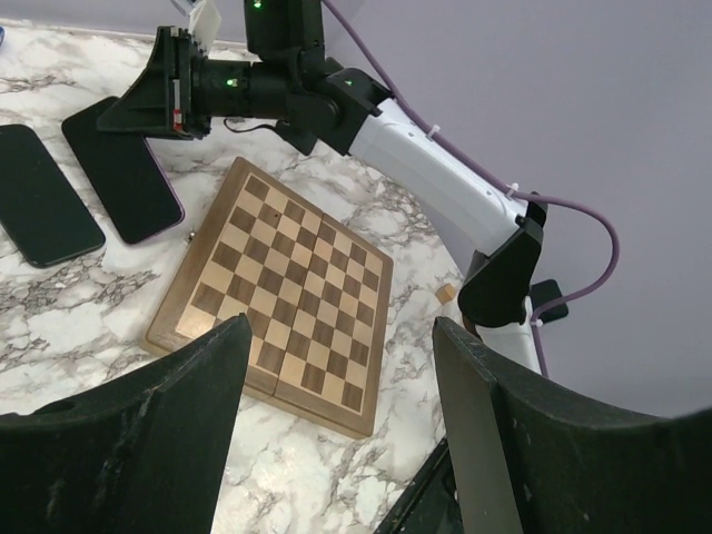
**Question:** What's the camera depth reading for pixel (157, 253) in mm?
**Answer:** 478 millimetres

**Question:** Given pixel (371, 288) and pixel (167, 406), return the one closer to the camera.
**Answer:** pixel (167, 406)

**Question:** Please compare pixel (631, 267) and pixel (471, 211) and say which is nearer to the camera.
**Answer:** pixel (471, 211)

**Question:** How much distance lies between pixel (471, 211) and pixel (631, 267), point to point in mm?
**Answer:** 490 millimetres

